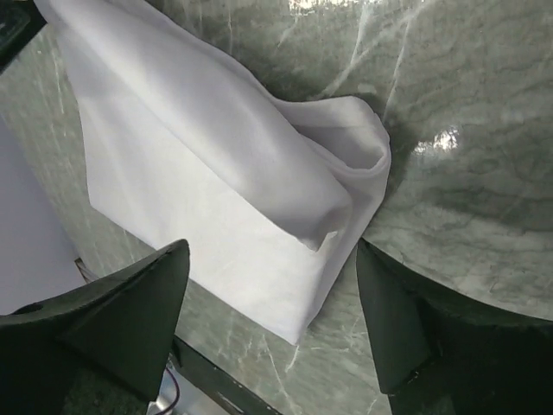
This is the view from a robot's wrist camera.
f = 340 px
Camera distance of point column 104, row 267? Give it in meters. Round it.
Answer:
0.65
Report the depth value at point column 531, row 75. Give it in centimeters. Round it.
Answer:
11
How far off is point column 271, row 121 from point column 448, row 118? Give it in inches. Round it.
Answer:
3
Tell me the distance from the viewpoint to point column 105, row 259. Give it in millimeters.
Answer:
611
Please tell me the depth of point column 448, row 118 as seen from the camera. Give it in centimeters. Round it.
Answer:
14
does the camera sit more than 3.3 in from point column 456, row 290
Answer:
yes
